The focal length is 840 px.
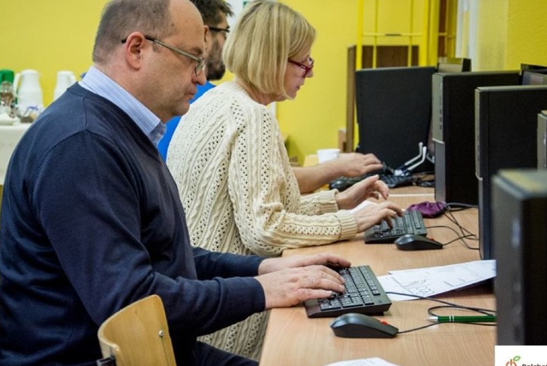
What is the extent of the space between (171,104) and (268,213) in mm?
459

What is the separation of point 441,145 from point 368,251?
508 millimetres

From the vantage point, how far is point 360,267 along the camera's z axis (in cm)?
181

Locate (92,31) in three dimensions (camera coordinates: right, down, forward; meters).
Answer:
(-1.17, -0.97, 5.38)

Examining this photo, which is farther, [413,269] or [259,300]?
[413,269]

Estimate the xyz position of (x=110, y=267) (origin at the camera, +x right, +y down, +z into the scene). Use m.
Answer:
(-0.26, 0.14, 1.34)

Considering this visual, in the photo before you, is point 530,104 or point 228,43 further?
point 228,43

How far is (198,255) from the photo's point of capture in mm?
1896

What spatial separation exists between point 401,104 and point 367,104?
0.14 meters

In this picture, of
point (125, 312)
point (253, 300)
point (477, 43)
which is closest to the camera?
point (125, 312)

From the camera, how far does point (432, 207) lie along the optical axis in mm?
2560

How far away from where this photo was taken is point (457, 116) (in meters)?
2.35

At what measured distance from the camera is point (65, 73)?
5135mm

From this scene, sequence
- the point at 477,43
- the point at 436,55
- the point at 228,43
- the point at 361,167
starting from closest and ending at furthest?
the point at 228,43 < the point at 361,167 < the point at 477,43 < the point at 436,55

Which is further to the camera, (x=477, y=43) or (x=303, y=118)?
(x=303, y=118)

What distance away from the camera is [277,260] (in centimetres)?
183

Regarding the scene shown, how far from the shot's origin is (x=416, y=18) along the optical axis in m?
5.14

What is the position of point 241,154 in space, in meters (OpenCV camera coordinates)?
(-0.08, -0.07, 1.99)

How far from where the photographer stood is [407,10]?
5126 mm

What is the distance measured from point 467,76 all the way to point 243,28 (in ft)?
2.09

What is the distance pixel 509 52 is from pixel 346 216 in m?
0.81

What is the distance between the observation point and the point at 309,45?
94.7 inches

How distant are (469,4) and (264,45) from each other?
85.1 inches
